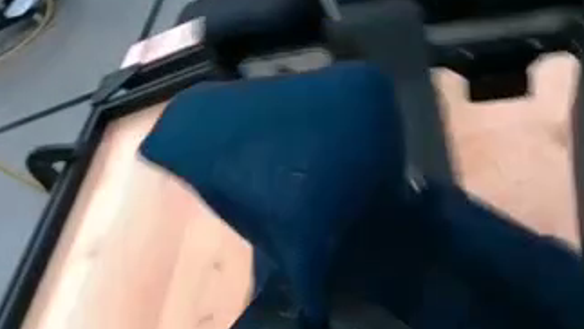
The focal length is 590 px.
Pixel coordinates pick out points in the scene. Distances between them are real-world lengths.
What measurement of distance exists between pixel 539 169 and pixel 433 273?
0.301 meters

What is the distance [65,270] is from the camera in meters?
0.541

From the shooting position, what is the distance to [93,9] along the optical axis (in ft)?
13.538

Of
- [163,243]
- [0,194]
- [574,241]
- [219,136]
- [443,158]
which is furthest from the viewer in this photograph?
[0,194]

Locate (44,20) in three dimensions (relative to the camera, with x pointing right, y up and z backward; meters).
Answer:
(-1.909, 1.105, -4.464)

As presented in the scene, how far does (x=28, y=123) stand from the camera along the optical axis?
322.9 cm

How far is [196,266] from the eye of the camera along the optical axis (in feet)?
1.547

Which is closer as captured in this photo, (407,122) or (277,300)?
(277,300)

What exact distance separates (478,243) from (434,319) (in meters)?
0.022

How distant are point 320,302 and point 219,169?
34mm

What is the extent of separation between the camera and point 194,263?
1.563 ft

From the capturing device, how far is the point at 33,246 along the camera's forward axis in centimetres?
57.0

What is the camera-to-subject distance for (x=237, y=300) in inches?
16.86

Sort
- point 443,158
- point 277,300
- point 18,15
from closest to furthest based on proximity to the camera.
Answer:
point 277,300 → point 443,158 → point 18,15

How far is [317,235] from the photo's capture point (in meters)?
0.099

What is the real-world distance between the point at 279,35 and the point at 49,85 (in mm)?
3603

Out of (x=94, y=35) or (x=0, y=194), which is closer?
(x=0, y=194)

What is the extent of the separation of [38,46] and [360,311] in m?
4.460

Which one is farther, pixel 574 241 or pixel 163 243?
pixel 163 243

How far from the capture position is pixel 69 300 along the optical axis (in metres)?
0.507

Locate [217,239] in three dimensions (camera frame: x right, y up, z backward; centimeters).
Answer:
(-6.2, -6.3, -48.5)

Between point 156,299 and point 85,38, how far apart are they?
3.645m

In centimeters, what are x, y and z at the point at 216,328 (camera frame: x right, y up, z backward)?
(-5.5, -11.9, -41.7)
